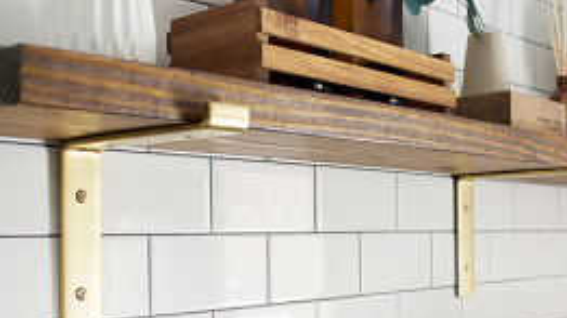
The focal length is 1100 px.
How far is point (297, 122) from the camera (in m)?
0.901
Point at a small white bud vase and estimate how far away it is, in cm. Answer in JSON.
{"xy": [98, 3], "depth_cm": 87.6}
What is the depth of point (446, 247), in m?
1.415
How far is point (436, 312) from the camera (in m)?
1.393
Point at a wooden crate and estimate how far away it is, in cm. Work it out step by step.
Pixel: (306, 55)
Edge pixels: (172, 29), (451, 83)
Size in the image = √((451 - 172)² + (83 - 29)²) = 284 px
Actual size ≈ 25.1 cm
Distance = focal length · actual size / size in the image = 1100 · 25.1 / 284 = 97.2 cm
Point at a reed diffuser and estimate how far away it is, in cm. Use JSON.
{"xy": [561, 48], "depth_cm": 161.3}
